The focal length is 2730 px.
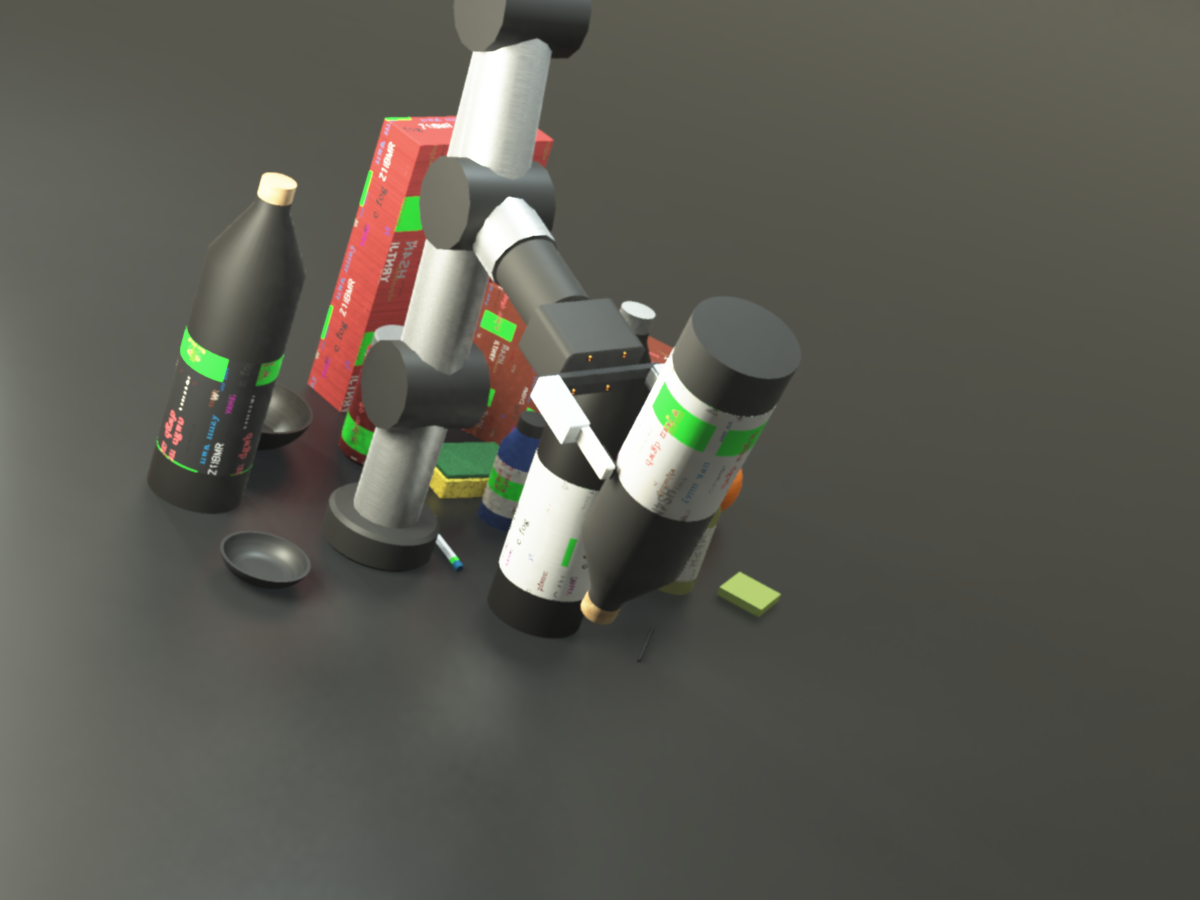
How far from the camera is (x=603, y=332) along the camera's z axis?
2.185 m

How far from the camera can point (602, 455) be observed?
2105mm

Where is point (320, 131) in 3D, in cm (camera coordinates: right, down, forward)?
(-34.0, -38.7, 331.5)

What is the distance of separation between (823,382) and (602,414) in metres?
0.832

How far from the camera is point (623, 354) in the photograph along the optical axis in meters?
2.182

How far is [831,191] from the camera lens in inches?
145.31

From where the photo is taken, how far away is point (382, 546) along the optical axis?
242.6cm

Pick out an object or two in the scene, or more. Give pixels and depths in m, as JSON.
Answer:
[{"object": "tile", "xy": [748, 594], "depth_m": 2.596}]

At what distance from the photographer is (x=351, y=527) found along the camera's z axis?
7.965 ft

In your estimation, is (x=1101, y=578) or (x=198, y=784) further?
(x=1101, y=578)

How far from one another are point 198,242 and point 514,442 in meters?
0.564

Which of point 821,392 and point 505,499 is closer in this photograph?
point 505,499

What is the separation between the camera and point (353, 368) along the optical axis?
266.3 cm

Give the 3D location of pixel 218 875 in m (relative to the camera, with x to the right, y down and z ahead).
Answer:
(-0.278, 0.310, 1.989)

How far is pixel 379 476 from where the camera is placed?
2.424m

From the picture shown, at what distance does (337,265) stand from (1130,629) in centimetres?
93.7

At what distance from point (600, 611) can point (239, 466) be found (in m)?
0.409

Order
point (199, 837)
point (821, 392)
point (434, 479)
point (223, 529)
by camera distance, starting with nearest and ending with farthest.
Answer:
point (199, 837) → point (223, 529) → point (434, 479) → point (821, 392)
